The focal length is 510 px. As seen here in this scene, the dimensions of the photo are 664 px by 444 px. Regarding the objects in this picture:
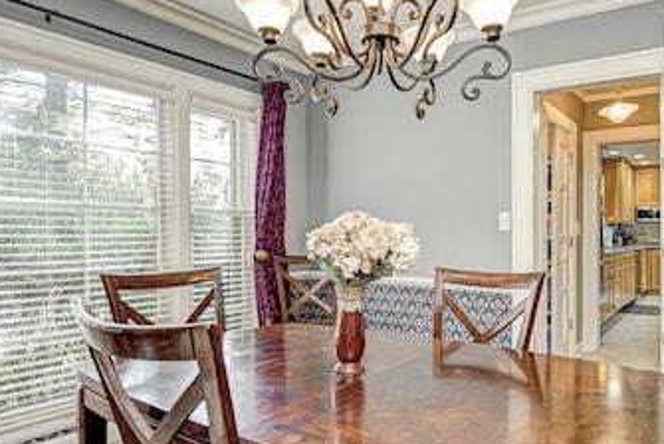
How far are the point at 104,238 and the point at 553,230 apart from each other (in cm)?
303

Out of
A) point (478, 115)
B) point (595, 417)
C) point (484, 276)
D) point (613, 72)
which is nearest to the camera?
point (595, 417)

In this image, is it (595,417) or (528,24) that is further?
(528,24)

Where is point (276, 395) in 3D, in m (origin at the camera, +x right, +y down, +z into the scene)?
(-0.13, 0.46, 1.37)

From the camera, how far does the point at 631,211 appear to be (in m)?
8.66

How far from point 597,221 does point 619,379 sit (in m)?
4.04

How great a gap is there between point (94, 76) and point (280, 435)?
261cm

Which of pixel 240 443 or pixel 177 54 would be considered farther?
pixel 177 54

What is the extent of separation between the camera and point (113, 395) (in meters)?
1.19

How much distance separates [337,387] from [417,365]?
319 millimetres

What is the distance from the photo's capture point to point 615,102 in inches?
180

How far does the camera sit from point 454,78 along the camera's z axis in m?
3.47

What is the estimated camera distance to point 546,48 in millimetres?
3087

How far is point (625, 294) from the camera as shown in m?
6.90

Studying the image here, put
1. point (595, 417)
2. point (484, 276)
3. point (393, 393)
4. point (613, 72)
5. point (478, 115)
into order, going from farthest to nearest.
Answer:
1. point (478, 115)
2. point (613, 72)
3. point (484, 276)
4. point (393, 393)
5. point (595, 417)

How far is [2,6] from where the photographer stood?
2.77 metres

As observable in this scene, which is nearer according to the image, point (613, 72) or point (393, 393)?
point (393, 393)

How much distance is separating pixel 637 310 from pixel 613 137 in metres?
3.66

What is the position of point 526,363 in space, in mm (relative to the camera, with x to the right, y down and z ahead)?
(634, 460, 1545)

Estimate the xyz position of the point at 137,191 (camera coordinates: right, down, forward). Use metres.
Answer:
(-1.10, -0.17, 3.27)

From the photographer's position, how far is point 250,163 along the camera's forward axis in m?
3.90

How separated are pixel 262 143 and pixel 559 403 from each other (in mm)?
2988

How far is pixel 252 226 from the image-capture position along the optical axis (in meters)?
3.87
